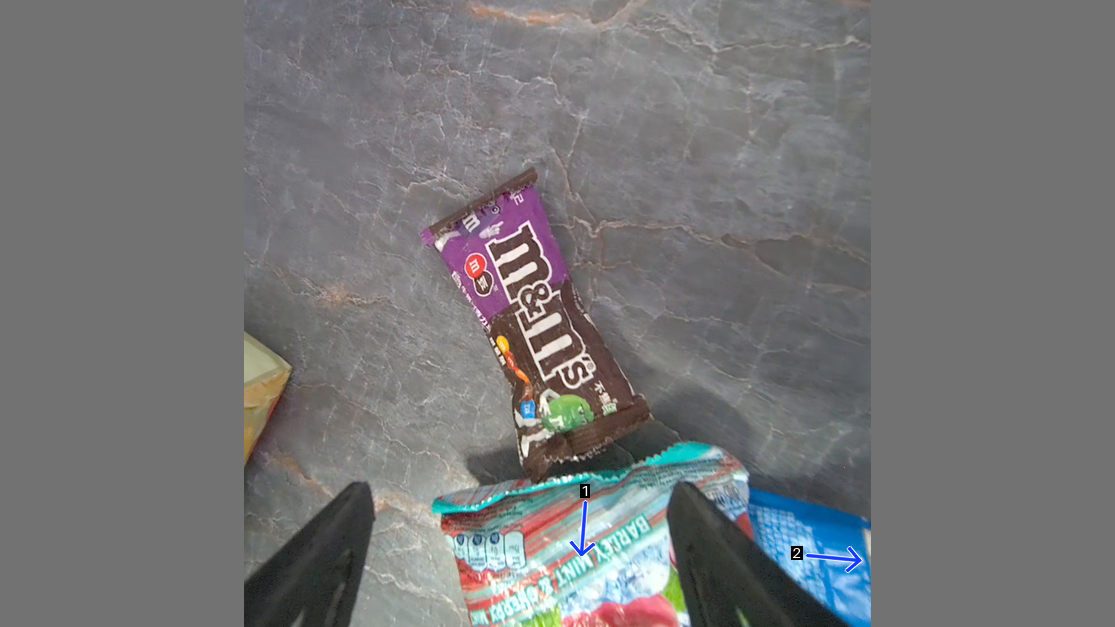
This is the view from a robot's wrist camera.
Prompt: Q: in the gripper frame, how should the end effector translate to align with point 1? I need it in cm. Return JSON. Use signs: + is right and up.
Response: {"right_cm": 2.4, "up_cm": -5.0}

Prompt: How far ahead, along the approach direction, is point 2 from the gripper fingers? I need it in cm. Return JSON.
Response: {"result_cm": 0.6}

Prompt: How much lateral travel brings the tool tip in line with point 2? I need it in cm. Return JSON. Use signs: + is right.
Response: {"right_cm": 11.1}

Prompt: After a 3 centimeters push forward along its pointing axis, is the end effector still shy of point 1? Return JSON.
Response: {"result": false}

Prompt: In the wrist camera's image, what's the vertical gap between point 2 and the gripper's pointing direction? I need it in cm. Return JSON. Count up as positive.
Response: {"up_cm": -3.2}

